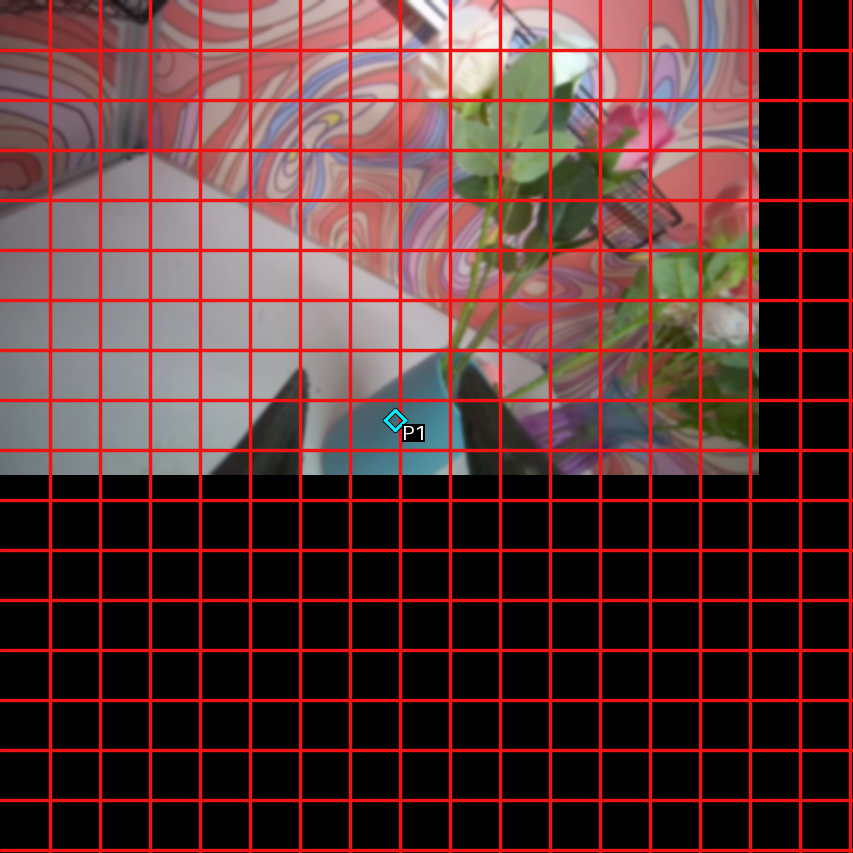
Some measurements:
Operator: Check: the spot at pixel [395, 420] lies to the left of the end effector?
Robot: No.
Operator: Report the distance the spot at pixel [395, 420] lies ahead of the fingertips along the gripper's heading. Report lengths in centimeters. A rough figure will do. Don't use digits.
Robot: Nine centimetres.
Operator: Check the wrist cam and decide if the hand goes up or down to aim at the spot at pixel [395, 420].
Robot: Down.
